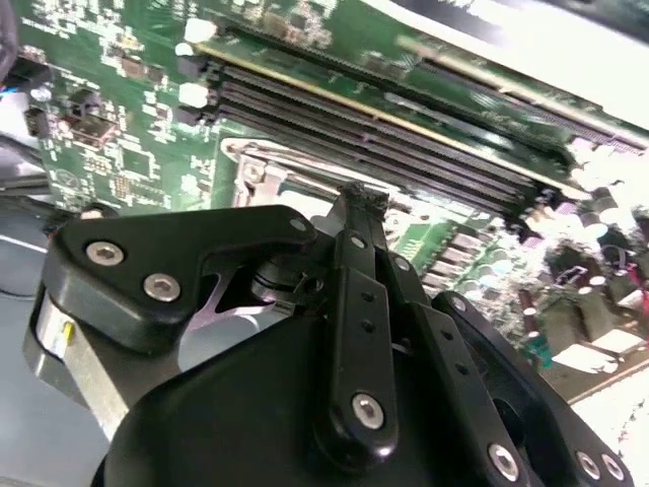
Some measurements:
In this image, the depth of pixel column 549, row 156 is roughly 146 mm.
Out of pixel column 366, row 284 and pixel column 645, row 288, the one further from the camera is pixel column 645, row 288.
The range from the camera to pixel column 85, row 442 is 193 mm.
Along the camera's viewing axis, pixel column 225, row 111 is 163 mm out.
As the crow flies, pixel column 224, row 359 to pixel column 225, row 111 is 122 mm.
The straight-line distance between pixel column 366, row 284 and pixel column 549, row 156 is 98 mm.
